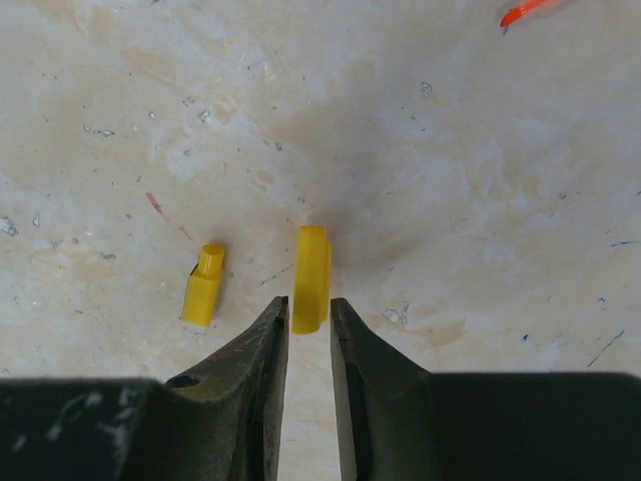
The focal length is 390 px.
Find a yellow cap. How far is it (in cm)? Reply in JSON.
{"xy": [203, 283], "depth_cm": 15.9}
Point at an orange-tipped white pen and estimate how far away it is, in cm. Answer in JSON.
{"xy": [515, 17], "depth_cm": 11.7}
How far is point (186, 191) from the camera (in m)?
0.153
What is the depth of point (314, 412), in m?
0.210
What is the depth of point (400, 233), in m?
0.159
